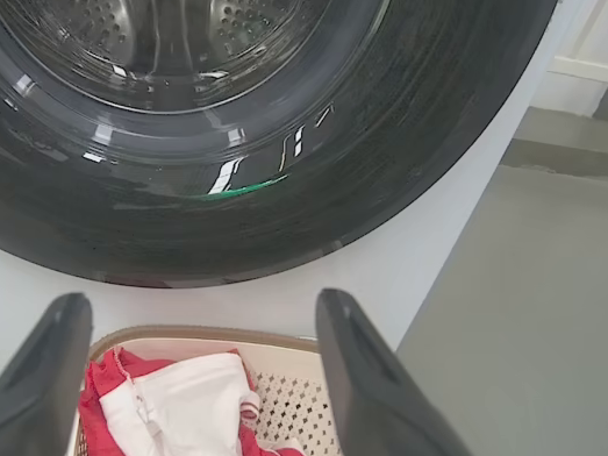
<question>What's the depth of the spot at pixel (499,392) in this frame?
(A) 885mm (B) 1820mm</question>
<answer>A</answer>
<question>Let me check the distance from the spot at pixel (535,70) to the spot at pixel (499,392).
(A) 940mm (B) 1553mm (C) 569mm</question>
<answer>C</answer>
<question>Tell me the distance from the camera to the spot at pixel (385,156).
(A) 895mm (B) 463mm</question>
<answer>B</answer>
